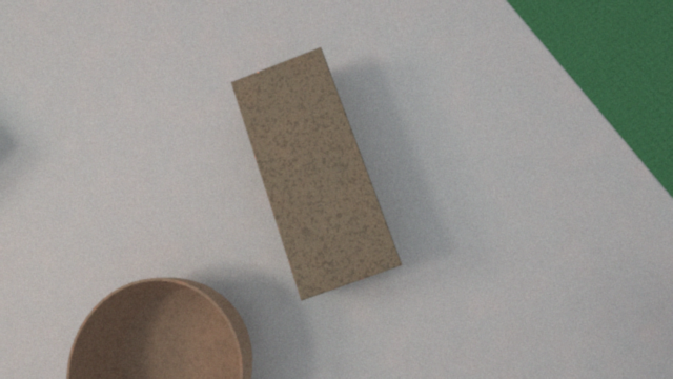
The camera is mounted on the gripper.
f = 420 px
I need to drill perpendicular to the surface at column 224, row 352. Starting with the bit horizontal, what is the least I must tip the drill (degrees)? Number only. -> 90
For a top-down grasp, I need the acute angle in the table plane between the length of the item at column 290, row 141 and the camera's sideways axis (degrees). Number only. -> 71
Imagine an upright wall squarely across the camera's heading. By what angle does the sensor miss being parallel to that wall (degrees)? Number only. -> 79
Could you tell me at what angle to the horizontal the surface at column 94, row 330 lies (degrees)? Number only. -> 85
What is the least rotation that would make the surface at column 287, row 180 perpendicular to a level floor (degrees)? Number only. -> 90
